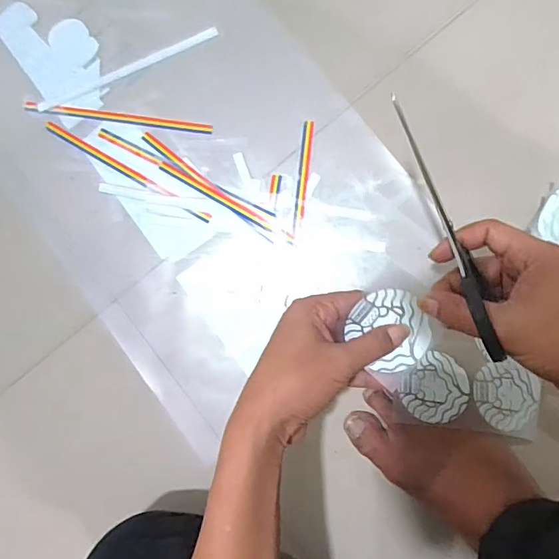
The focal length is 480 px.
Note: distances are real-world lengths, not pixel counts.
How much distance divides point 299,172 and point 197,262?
147 mm

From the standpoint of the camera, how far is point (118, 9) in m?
0.54

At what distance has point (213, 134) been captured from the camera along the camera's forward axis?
1.714 ft

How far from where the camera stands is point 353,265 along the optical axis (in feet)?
1.64

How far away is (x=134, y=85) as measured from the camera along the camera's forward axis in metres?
0.53

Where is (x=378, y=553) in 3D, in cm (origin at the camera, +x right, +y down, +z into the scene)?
(10.2, 28.2, 49.0)

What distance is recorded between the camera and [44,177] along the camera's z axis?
1.731ft

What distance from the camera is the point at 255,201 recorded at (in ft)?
1.67

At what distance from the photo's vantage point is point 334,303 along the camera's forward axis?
378 millimetres

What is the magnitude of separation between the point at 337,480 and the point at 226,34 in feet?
1.61

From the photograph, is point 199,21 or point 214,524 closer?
point 214,524

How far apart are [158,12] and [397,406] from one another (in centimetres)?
49.1

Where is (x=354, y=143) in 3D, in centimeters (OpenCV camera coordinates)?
(7.9, -14.3, 50.1)

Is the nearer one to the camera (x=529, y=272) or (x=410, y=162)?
(x=529, y=272)

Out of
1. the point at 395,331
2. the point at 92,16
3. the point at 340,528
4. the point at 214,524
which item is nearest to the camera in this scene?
the point at 214,524

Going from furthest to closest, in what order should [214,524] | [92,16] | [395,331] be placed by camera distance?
1. [92,16]
2. [395,331]
3. [214,524]

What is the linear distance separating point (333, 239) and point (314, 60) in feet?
0.62

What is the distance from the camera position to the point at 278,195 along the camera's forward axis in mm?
509

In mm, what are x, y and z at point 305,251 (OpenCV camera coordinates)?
(28, -29, 504)

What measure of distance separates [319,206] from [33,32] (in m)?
0.39

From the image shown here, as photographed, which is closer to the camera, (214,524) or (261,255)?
(214,524)

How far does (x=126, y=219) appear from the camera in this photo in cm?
53.0

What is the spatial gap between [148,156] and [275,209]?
0.508 ft
